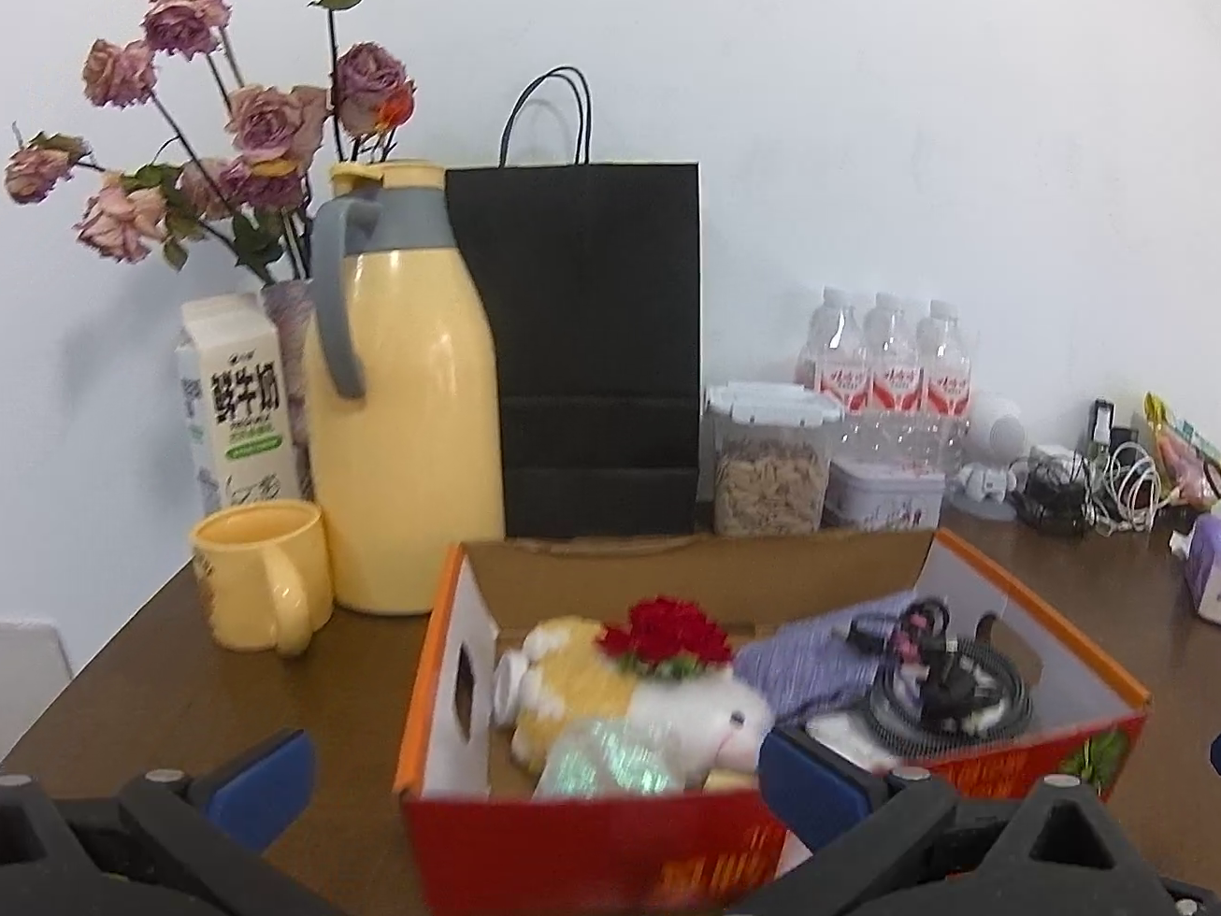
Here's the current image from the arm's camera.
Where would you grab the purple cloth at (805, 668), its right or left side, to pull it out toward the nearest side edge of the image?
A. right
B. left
A

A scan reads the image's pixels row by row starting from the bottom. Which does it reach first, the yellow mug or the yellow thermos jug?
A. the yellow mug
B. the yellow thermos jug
A

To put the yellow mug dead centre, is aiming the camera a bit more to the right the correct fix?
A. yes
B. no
B

